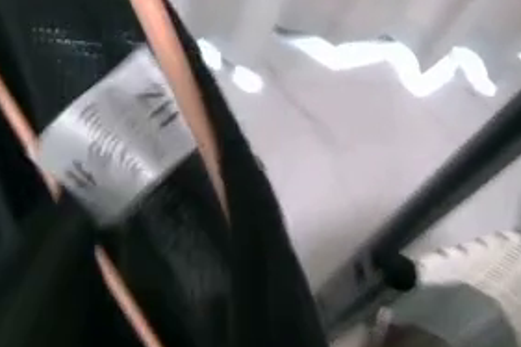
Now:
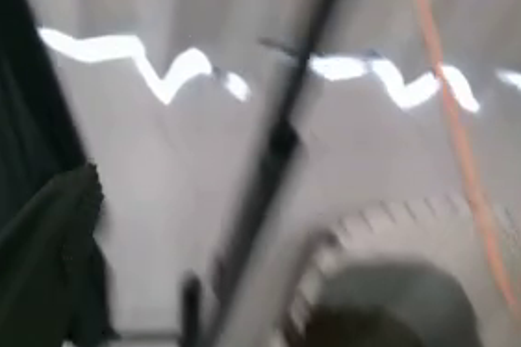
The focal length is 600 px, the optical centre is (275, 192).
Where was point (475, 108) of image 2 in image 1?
[492, 92]
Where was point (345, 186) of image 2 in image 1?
[365, 184]
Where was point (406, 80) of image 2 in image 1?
[423, 67]
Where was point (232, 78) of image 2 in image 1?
[239, 70]
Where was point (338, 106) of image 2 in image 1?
[352, 97]
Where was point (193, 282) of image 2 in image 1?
hidden
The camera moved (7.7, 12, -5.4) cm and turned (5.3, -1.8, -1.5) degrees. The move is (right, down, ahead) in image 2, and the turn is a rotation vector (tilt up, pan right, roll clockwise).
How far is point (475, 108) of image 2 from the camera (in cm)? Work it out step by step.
Same point in image 1: (492, 92)
Lens distortion: small
Without the rotation = (492, 92) rotated by (-5.3, 1.8, 1.5) degrees = (513, 153)
Disparity in y = 153 - 108 = 45 px
Pixels from centre = 153 - 192 = -39 px
Depth = (focal length * move down - pixels from centre * move ahead) / disparity = (600 * 12 - (-39) * (-5.4)) / 45 = (7200 - 210.6) / 45 = 6989.4 / 45 = 155.3 cm
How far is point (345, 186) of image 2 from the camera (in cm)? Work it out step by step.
Same point in image 1: (365, 184)
Lens distortion: small
Without the rotation = (365, 184) rotated by (-5.3, 1.8, 1.5) degrees = (384, 242)
Disparity in y = 242 - 186 = 56 px
Pixels from centre = 242 - 192 = 50 px
Depth = (focal length * move down - pixels from centre * move ahead) / disparity = (600 * 12 - 50 * (-5.4)) / 56 = (7200 - (-270)) / 56 = 7470 / 56 = 133.4 cm
